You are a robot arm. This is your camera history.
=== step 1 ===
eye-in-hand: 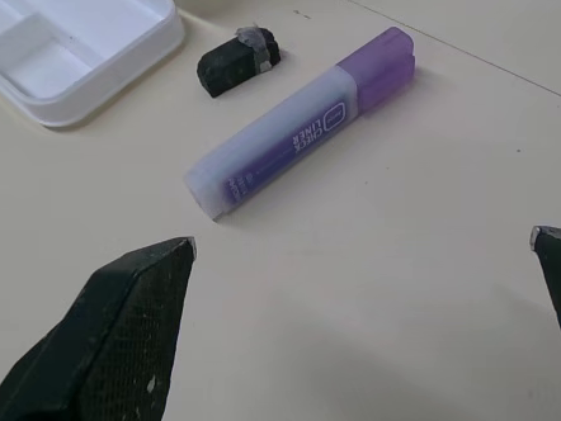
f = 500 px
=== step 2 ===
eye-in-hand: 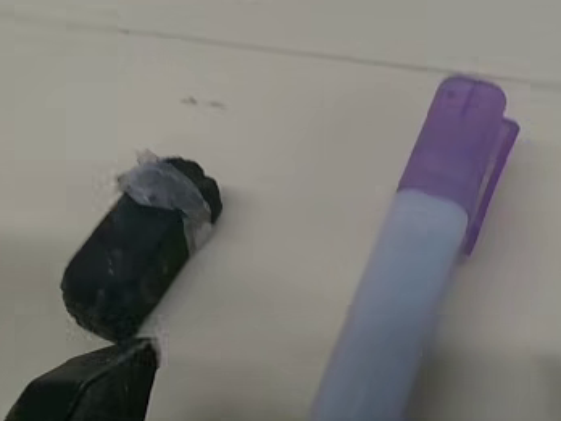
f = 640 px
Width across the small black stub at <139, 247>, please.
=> 0.019 meters
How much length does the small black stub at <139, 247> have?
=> 0.042 meters
